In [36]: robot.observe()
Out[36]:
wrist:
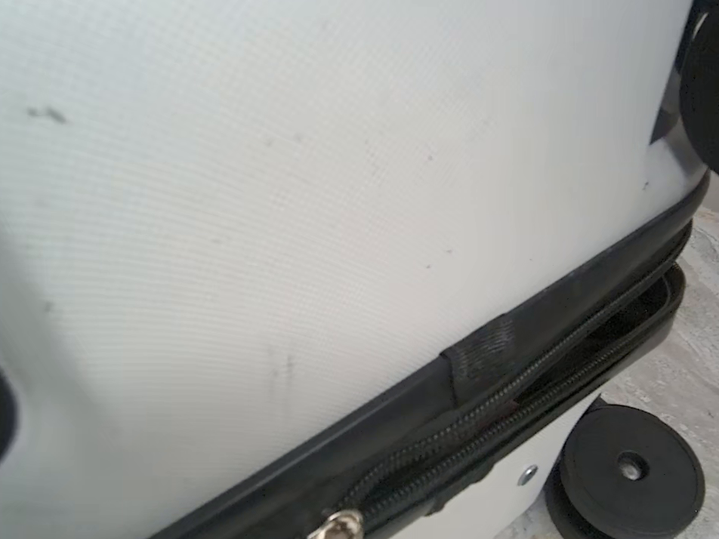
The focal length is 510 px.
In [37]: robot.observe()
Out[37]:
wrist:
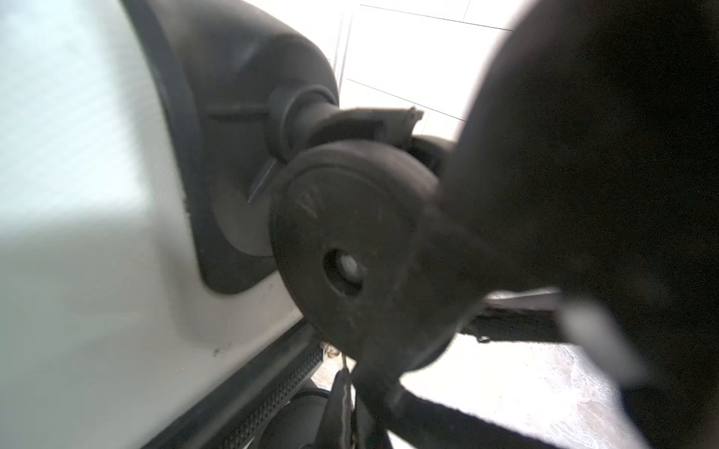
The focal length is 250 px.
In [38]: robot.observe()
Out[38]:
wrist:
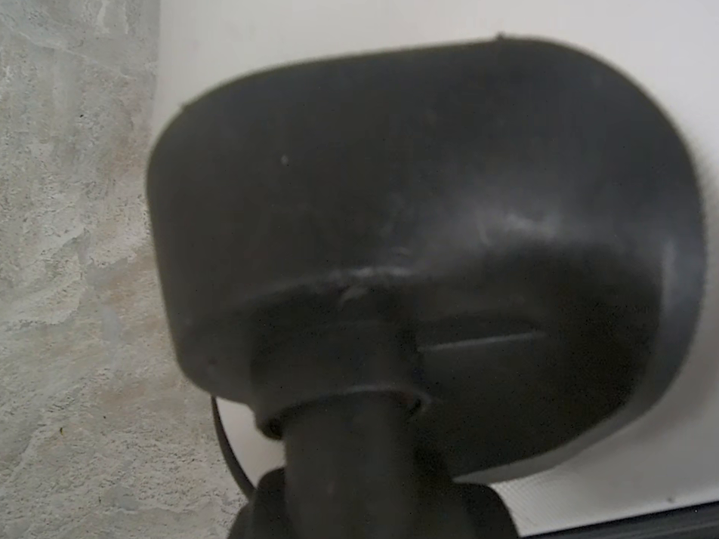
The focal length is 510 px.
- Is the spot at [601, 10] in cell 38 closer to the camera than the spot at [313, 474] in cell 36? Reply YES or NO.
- YES
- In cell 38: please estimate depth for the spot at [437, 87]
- 63mm
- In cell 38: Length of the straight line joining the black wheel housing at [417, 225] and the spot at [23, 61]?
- 395mm
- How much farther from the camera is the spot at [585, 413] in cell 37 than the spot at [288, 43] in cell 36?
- 171mm
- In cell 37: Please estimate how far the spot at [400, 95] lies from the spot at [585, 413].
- 596mm
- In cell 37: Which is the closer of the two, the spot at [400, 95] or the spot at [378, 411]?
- The spot at [378, 411]
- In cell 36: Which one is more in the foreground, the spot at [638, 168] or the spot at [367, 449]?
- The spot at [367, 449]
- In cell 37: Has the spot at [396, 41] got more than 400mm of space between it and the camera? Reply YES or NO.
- YES
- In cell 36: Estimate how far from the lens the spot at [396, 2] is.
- 74mm
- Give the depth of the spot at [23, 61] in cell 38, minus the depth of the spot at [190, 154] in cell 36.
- 290mm
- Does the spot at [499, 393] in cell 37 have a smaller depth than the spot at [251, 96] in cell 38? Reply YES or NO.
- NO
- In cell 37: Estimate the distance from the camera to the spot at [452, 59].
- 502mm
